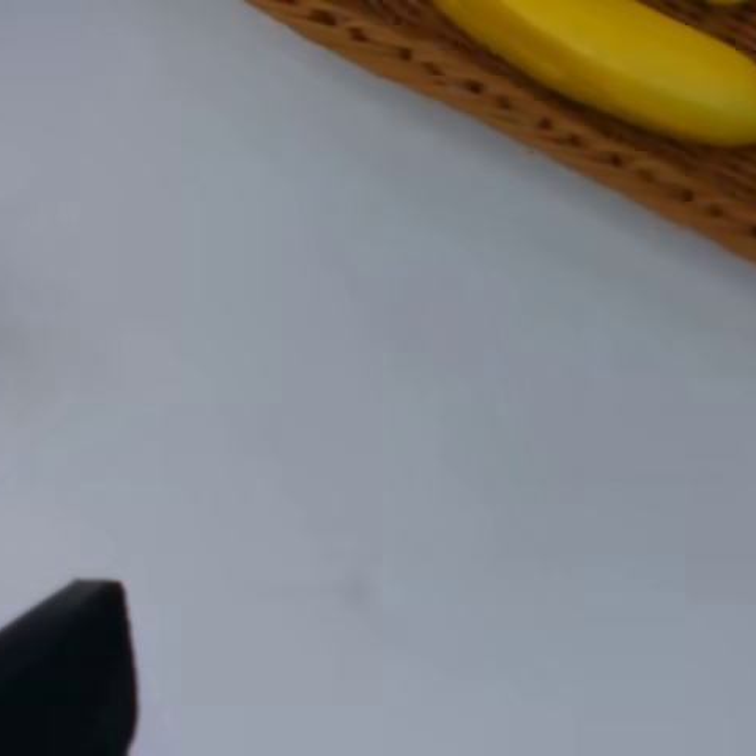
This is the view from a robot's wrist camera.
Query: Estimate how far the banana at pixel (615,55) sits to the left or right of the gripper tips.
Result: Estimate: 4.1 cm right.
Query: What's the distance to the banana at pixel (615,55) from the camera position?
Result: Depth: 32.7 cm.
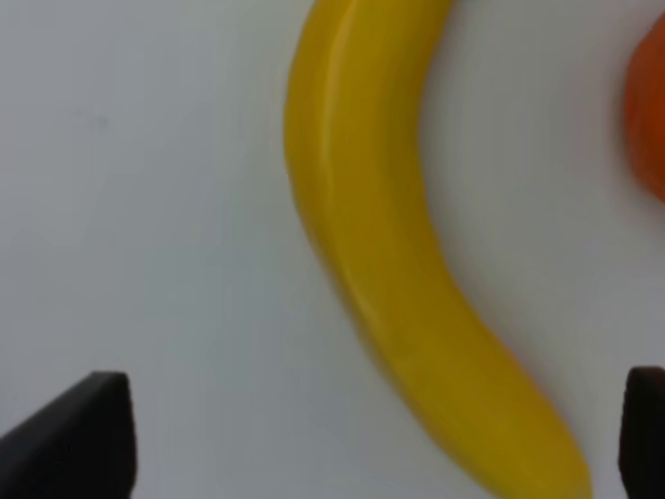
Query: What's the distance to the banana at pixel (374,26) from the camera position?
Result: Depth: 17.9 cm.
